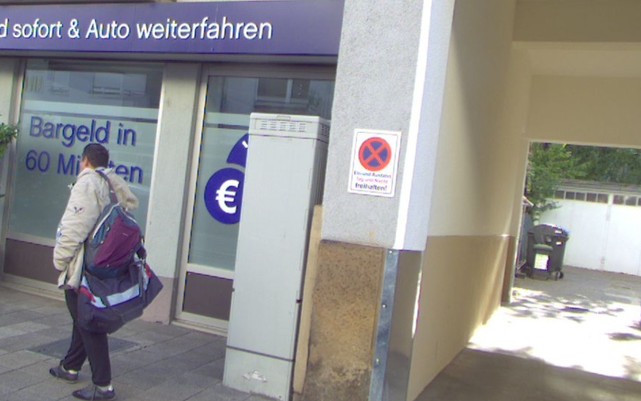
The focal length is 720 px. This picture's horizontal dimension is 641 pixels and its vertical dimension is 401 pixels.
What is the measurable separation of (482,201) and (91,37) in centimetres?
464

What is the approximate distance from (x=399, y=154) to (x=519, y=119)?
819 centimetres

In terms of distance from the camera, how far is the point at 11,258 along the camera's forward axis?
7429 mm

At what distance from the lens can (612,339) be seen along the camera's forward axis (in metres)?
11.3

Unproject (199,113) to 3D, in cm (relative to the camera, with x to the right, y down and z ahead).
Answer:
(-116, -80, 680)

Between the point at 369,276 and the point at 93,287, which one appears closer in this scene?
the point at 93,287

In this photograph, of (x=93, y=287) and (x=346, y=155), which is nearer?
(x=93, y=287)

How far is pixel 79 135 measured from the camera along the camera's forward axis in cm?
724

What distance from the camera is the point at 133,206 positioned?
458 centimetres

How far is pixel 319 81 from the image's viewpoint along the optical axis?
6.47 metres

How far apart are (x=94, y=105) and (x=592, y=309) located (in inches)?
439

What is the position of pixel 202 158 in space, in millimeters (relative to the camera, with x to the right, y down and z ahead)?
(-1118, -377, 6728)

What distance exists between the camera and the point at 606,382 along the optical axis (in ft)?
25.3

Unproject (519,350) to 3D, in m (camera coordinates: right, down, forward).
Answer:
(2.20, 1.64, 8.79)

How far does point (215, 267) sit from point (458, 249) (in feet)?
7.35

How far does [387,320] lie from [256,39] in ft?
8.62

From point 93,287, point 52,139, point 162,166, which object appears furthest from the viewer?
point 52,139

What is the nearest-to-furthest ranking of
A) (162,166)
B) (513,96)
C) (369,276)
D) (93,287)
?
(93,287)
(369,276)
(162,166)
(513,96)

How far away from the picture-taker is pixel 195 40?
6.23m

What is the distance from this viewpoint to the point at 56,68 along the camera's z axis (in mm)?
8355

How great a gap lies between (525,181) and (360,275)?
1072cm

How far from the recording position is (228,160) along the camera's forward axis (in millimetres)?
6705

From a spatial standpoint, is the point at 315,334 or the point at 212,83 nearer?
the point at 315,334
